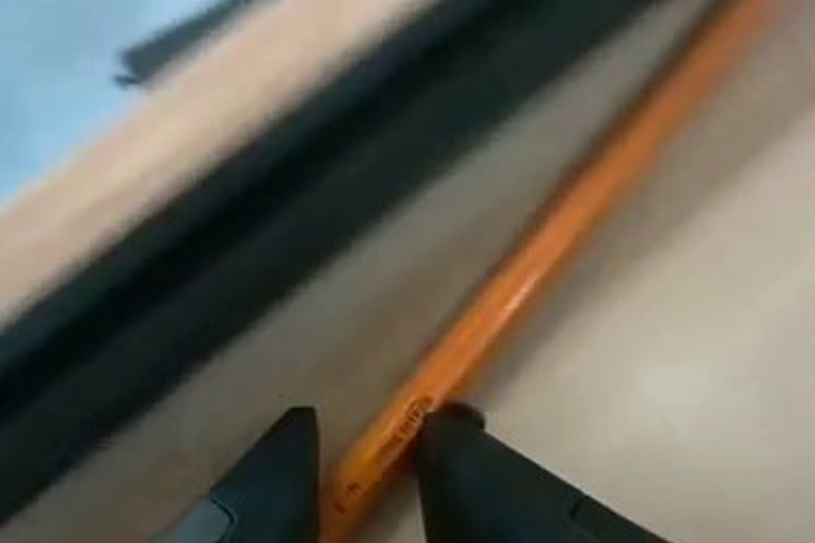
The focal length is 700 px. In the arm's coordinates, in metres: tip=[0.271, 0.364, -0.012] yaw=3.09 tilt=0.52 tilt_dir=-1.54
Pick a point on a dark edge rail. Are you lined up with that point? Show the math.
Dark edge rail: pixel (335, 147)
Where the gripper would land: (382, 445)
Error right in the image ≈ -0.007 m
Error up in the image ≈ 0.042 m
Image right, in the arm's axes = (cos(yaw), sin(yaw)) = (cos(3.09), sin(3.09)) = (-0.999, 0.052)
Image up, in the arm's axes = (-sin(yaw), cos(yaw)) = (-0.052, -0.999)
Move = error right · image right + error up · image up = -0.007 · (-0.999, 0.052) + 0.042 · (-0.052, -0.999) = (0.005, -0.042) m
Goal = tip + move = (0.271, 0.364) + (0.005, -0.042) = (0.276, 0.322) m
Length of the move = √(0.005² + (-0.042)²) = 0.042 m
Lined up (within 0.02 m)? 0.042 ≥ 0.02, so no
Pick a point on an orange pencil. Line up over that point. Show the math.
Orange pencil: pixel (571, 235)
Where the gripper would land: (382, 445)
Error right in the image ≈ 0.027 m
Error up in the image ≈ 0.029 m
Image right, in the arm's axes = (cos(yaw), sin(yaw)) = (cos(3.09), sin(3.09)) = (-0.999, 0.052)
Image up, in the arm's axes = (-sin(yaw), cos(yaw)) = (-0.052, -0.999)
Move = error right · image right + error up · image up = 0.027 · (-0.999, 0.052) + 0.029 · (-0.052, -0.999) = (-0.028, -0.028) m
Goal = tip + move = (0.271, 0.364) + (-0.028, -0.028) = (0.243, 0.336) m
Length of the move = √((-0.028)² + (-0.028)²) = 0.040 m
Already lined up (within 0.02 m)? 0.040 ≥ 0.02, so no
